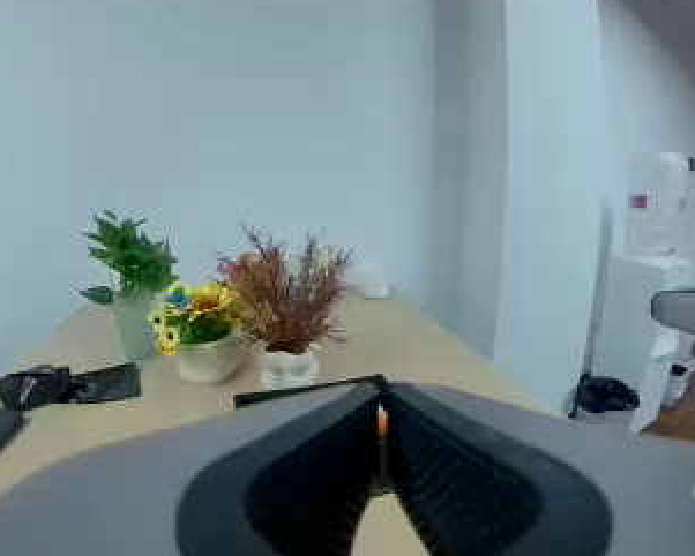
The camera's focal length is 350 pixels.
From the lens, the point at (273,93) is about 1.047 metres away.
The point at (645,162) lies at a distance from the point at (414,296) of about 1.231 metres.
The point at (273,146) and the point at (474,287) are 0.906 metres apart.
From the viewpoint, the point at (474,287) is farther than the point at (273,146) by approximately 0.200 metres.
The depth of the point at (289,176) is 1.139 metres.
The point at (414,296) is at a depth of 1.373 metres.
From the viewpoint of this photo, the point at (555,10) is 0.941 metres away.
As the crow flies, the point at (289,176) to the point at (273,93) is 0.287 metres.
